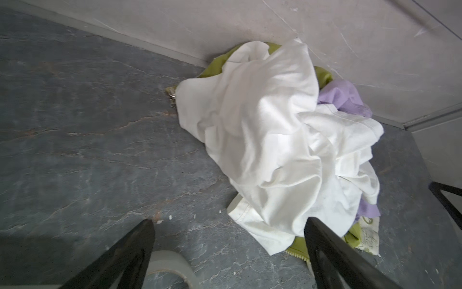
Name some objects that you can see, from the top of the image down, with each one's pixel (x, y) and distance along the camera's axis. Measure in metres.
olive green garment: [324, 77]; 0.316 m
purple cloth: [342, 93]; 0.271 m
white cloth: [291, 159]; 0.205 m
purple cloth: [366, 209]; 0.278 m
olive green garment: [298, 249]; 0.251 m

